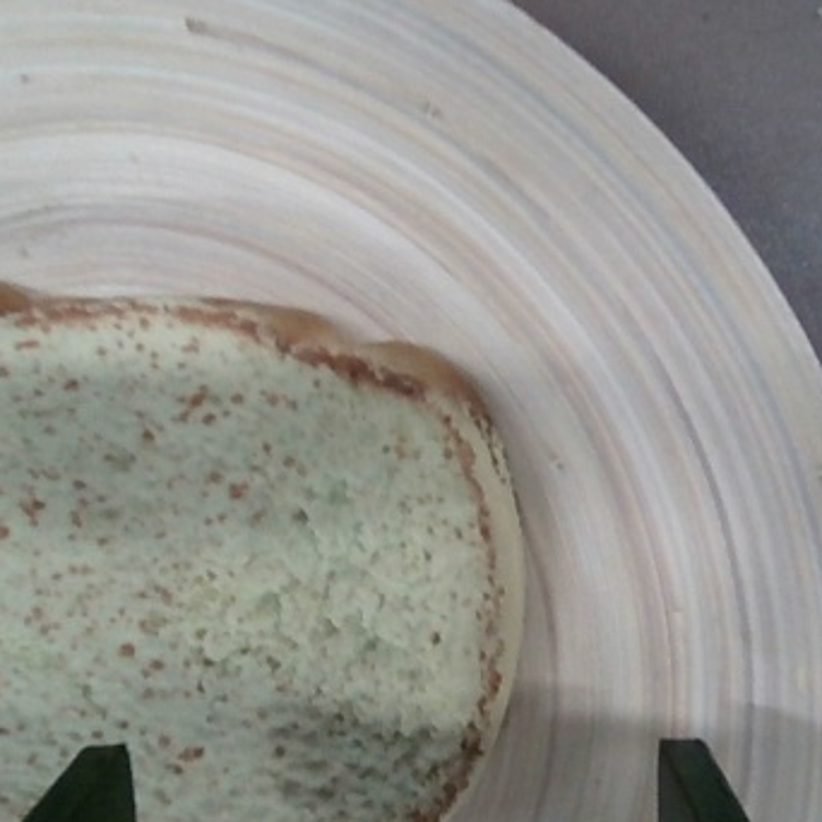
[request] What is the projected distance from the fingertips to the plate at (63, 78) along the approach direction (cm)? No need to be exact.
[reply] Looks like 2 cm.
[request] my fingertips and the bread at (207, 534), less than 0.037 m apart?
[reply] no
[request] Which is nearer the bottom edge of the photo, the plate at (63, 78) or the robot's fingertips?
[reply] The robot's fingertips are closer to the bottom edge than the plate at (63, 78).
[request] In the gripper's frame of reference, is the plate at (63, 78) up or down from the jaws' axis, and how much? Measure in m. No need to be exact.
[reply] It's 0.12 m up in the gripper's frame.
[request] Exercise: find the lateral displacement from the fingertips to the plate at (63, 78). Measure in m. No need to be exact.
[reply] Close to 0.06 m to the left.
